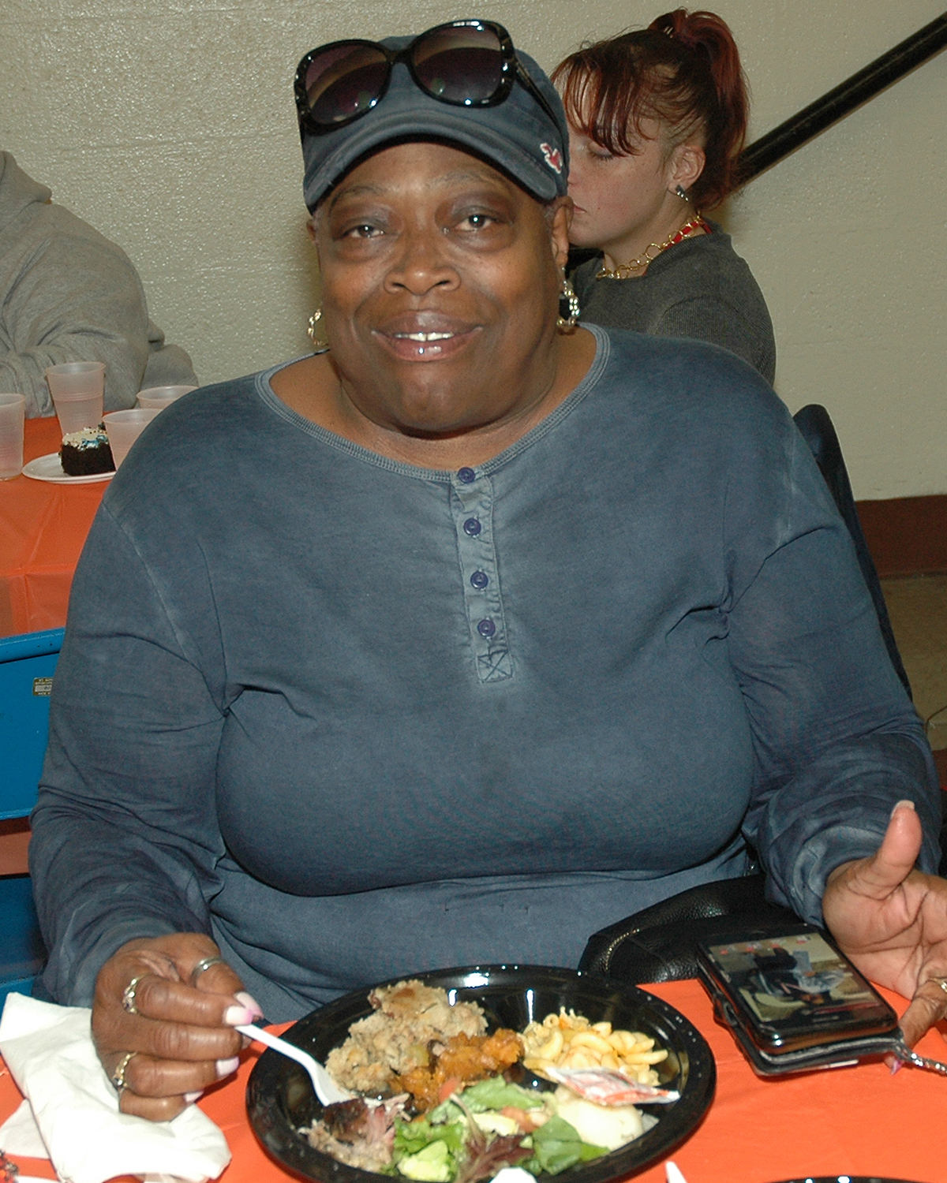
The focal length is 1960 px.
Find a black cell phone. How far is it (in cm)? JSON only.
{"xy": [795, 1000], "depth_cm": 100.8}
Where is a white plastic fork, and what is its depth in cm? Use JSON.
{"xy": [305, 1060], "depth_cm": 99.7}
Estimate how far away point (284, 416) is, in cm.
129.9
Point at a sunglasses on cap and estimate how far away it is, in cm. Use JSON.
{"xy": [428, 64], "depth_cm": 122.5}
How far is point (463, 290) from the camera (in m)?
1.240
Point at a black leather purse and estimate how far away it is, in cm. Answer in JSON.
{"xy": [681, 931], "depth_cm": 115.7}
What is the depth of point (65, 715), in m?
1.244
